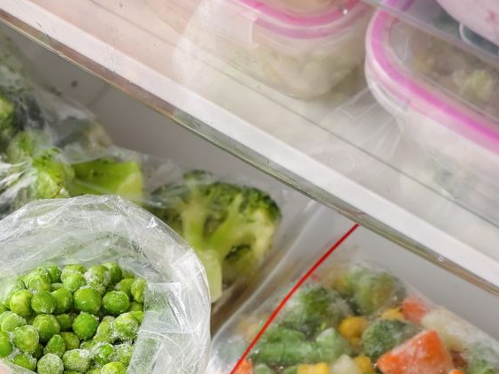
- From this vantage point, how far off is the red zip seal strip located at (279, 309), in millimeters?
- 1037 mm.
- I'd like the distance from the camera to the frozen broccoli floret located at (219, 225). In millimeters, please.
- 1058 mm.
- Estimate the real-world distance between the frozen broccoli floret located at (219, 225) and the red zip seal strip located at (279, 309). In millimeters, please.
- 58 mm.
